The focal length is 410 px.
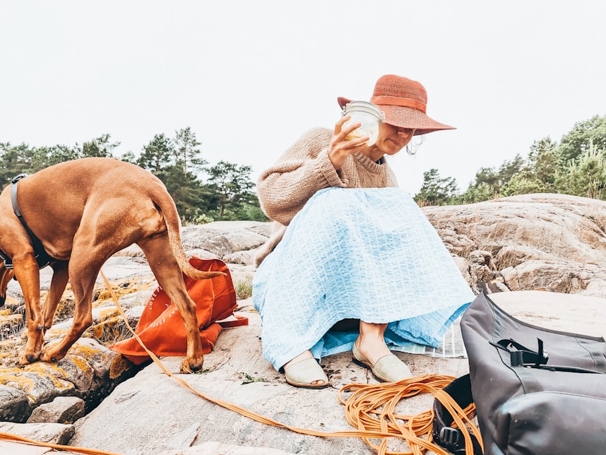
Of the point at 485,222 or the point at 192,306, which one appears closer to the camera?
the point at 192,306

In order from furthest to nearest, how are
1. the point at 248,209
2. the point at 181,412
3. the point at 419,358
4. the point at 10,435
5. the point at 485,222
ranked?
the point at 248,209
the point at 485,222
the point at 419,358
the point at 181,412
the point at 10,435

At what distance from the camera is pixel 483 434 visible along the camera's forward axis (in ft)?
3.62

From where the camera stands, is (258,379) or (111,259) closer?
(258,379)

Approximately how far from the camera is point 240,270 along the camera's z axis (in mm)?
6808

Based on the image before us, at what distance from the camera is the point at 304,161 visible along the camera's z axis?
2.57 m

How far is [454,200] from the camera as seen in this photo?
1307 centimetres

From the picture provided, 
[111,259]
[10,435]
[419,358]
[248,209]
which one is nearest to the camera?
[10,435]

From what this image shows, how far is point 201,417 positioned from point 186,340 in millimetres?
989

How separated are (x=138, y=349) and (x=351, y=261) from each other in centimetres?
159

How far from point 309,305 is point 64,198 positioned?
1.70m

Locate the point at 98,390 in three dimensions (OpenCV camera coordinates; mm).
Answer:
(-1259, 1004, 2535)

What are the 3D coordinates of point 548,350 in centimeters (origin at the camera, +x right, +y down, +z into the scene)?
(84, 42, 139)

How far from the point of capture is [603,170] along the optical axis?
532 inches

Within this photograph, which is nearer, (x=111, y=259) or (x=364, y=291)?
(x=364, y=291)

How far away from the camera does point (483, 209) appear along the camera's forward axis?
5.92 meters

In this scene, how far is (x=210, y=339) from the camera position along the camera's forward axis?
2.78 meters

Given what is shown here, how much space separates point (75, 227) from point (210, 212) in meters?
19.7

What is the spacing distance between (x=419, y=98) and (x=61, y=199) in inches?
92.0

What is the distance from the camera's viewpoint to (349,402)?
1.67 metres

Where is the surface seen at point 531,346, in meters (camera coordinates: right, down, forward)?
(0.79, 0.41, 1.41)

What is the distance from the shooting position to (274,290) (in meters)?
2.17

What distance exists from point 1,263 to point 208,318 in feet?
5.15
